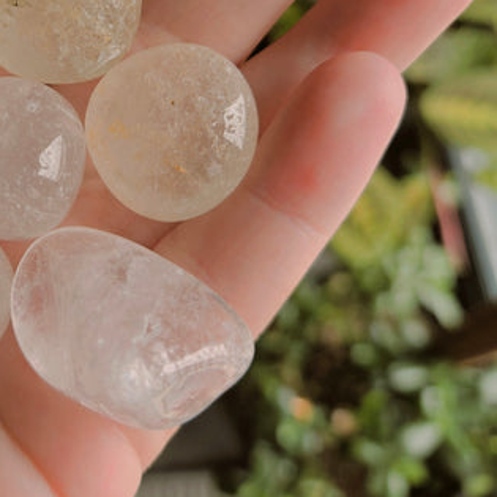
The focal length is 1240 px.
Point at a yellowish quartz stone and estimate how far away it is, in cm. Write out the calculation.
Pixel: (172, 130)
Edges: (138, 212), (207, 48)
Span in pixels = √((207 − 138)² + (212 − 48)²) = 178 px
True span ≈ 2.8 cm
Distance from the camera = focal length × true span / span in pixels = 1240 × 2.8 / 178 = 19.5 cm
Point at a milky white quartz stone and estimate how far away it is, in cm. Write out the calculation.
Pixel: (123, 328)
Edges: (16, 272), (231, 382)
Span in pixels = √((231 − 16)² + (382 − 272)²) = 242 px
True span ≈ 3.6 cm
Distance from the camera = focal length × true span / span in pixels = 1240 × 3.6 / 242 = 18.4 cm
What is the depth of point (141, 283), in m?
0.19
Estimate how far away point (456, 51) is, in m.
0.25
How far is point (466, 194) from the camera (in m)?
0.27
